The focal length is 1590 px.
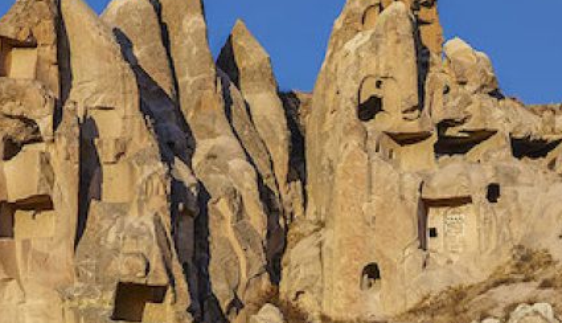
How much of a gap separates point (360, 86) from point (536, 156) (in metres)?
7.07

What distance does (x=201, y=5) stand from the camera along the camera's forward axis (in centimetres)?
5476

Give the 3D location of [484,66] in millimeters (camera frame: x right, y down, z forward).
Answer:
(7184, -3343, 56312)

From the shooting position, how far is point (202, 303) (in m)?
46.2

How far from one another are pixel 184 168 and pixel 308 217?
5.97 metres

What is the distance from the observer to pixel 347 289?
46.5 m

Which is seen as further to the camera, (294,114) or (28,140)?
(294,114)

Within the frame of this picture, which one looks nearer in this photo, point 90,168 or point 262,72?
point 90,168

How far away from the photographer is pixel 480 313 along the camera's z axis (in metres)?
42.9

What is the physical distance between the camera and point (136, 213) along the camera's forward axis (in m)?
44.7

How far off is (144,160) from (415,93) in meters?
9.69

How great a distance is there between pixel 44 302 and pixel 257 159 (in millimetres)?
11096

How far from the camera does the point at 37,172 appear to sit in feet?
147

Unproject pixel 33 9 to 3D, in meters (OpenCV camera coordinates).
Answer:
(-7.38, -4.52, 47.03)

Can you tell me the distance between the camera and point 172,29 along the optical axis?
54.2 m

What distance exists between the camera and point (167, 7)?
54828 mm

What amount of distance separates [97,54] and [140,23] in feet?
16.1

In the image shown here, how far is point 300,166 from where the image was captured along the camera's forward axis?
54667mm

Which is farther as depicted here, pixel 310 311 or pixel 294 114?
pixel 294 114

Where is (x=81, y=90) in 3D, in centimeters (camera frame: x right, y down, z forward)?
(-599, -212, 4737)

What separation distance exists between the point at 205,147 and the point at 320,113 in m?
4.44
